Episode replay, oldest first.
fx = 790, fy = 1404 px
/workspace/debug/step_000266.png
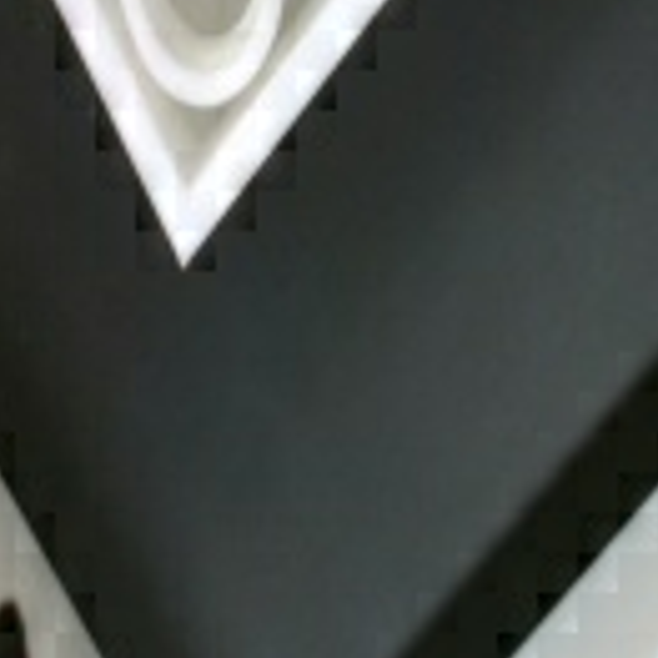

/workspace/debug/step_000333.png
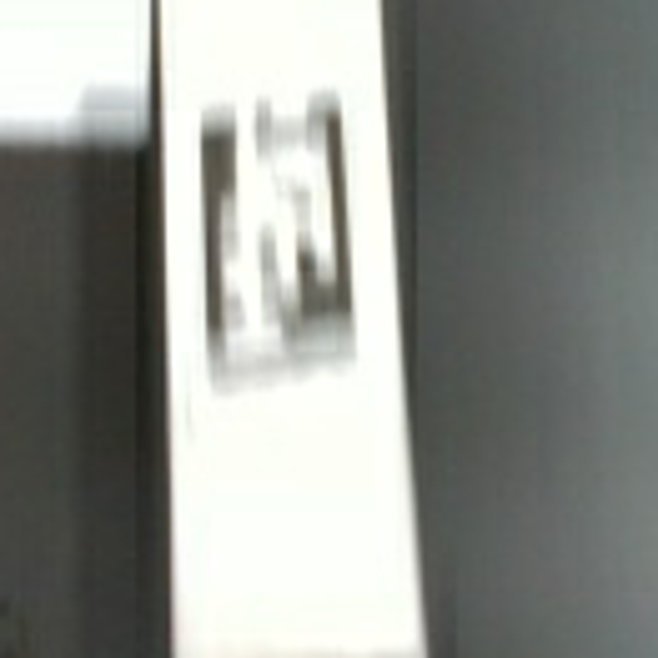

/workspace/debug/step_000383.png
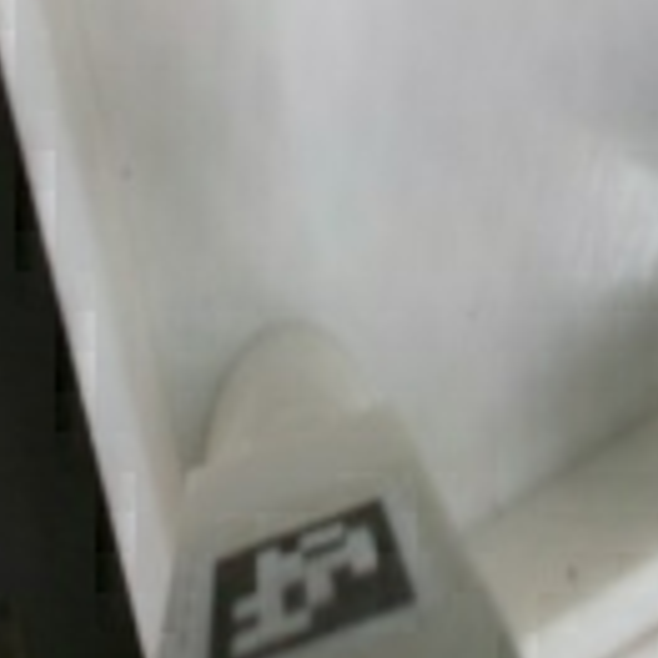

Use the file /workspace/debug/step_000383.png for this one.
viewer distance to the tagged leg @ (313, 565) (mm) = 83
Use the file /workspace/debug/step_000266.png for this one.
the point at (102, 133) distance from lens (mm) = 183
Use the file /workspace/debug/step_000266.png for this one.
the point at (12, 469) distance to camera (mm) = 197
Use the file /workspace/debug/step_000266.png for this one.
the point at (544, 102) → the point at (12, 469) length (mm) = 140
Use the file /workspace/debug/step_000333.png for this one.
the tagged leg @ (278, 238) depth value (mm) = 106
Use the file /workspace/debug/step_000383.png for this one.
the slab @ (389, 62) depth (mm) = 139
